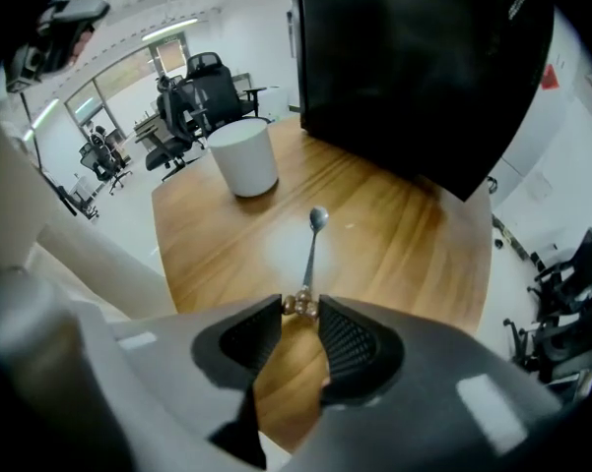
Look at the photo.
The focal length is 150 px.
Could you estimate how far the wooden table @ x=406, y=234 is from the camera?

About 168mm.

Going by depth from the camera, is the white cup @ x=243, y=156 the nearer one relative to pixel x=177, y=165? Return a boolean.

true

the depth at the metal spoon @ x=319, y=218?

191mm.

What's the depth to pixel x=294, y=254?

That's 172mm.

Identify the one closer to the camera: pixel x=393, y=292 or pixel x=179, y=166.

Pixel x=393, y=292 sits closer.

